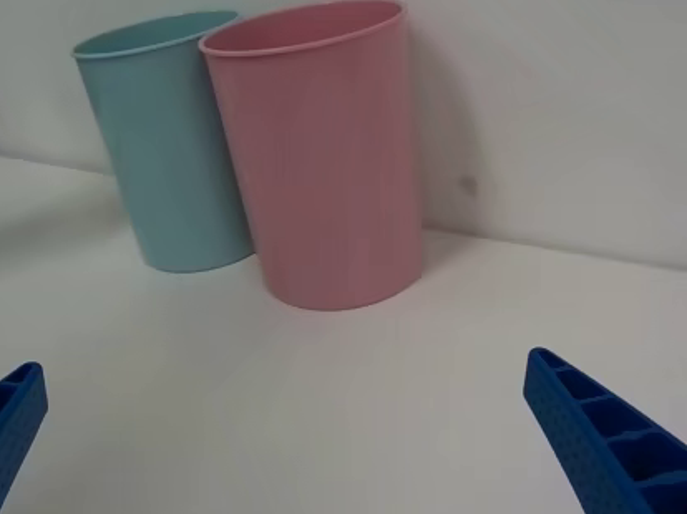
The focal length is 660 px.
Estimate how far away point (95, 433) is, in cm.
45.4
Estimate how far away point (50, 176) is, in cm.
95.1
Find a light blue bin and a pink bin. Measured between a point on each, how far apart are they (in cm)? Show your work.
Light blue bin: at (155, 103), depth ≈ 55.9 cm
Pink bin: at (321, 128), depth ≈ 46.4 cm
Offset in the image plane ≈ 13.9 cm
Depth offset = 55.9 - 46.4 = 9.5 cm
Distance = √(offset in the image plane² + depth offset²) = √(13.9² + 9.5²) = 16.8 cm
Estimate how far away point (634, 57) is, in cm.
45.9
